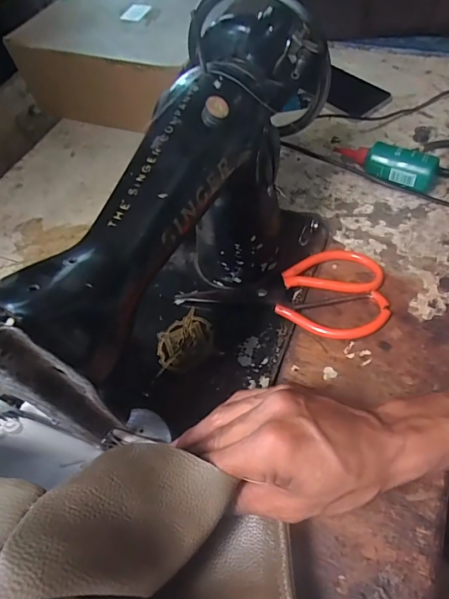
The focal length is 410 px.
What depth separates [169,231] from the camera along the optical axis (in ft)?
0.864

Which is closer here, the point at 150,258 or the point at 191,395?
the point at 150,258

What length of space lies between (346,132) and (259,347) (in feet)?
1.087

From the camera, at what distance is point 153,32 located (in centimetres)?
54.5

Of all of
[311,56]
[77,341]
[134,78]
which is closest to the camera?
[77,341]

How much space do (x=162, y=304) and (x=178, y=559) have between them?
24.3 cm

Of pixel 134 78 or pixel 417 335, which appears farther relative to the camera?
pixel 134 78

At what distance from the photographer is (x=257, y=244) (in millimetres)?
393

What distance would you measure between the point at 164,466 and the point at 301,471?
0.259ft

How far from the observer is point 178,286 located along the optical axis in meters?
0.436

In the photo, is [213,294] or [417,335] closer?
[417,335]

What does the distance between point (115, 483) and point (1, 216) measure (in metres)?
0.412

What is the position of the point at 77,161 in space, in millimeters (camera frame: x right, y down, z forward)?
(-188, -180, 570)

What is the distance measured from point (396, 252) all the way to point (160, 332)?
0.253 metres

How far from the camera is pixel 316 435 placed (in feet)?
0.776

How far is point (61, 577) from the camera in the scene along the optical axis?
0.615 ft

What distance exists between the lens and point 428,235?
418mm

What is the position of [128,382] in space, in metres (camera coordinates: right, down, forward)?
(-0.082, 0.074, 0.377)

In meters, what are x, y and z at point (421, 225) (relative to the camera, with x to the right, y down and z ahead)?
(0.217, -0.081, 0.427)

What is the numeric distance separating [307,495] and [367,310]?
0.652ft

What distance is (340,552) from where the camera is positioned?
0.903 feet

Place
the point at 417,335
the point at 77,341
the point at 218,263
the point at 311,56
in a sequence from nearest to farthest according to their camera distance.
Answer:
the point at 77,341, the point at 311,56, the point at 417,335, the point at 218,263

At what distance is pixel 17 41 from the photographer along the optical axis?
21.97 inches
